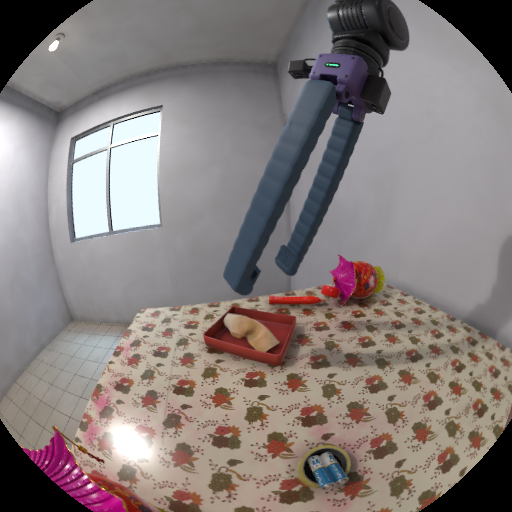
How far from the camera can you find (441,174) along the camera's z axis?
29.1 cm

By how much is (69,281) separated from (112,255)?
2.736ft

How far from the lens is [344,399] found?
0.186 meters

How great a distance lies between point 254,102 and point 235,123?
12.23 inches

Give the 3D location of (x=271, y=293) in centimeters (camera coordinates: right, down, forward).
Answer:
(15.0, 36.4, 174.4)

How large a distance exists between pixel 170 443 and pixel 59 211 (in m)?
2.384

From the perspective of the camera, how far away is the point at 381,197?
0.570 meters

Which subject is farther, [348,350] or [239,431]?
[348,350]

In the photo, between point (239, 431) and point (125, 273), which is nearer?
point (239, 431)

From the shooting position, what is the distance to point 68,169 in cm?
105.8

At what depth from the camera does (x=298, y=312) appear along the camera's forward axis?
0.445 m

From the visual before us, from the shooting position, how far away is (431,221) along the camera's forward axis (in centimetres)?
36.6

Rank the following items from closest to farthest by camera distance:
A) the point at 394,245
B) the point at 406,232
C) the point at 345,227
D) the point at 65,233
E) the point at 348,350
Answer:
the point at 348,350 < the point at 406,232 < the point at 394,245 < the point at 345,227 < the point at 65,233

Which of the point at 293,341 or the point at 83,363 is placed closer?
the point at 293,341

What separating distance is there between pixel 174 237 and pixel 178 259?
7.76 inches

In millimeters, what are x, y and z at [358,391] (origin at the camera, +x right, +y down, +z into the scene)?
(155, 205, 192)

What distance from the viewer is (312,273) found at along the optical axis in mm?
1273

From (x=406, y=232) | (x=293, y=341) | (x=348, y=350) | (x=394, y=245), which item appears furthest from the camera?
(x=394, y=245)

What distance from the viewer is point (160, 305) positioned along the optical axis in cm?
157.4

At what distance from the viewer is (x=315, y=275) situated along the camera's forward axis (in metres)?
1.227

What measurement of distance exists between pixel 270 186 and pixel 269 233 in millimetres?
52

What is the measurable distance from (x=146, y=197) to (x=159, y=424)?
1.699m

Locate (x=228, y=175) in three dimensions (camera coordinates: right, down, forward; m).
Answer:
(-0.231, -0.677, 1.425)
